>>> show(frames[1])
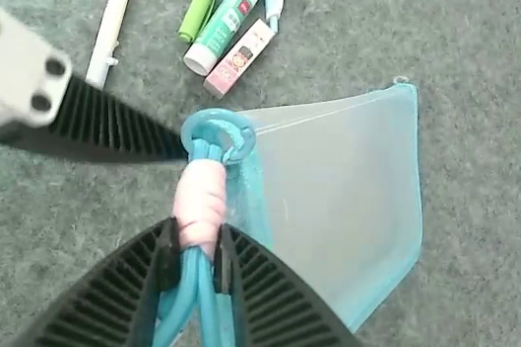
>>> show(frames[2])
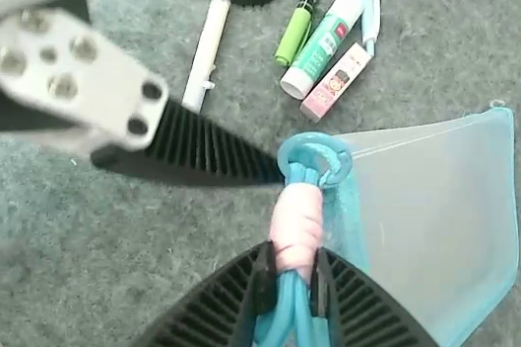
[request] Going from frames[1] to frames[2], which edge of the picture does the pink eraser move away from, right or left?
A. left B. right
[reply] A
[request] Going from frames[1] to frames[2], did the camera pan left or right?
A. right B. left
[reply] B
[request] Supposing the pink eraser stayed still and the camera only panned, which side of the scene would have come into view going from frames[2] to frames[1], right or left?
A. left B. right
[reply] B
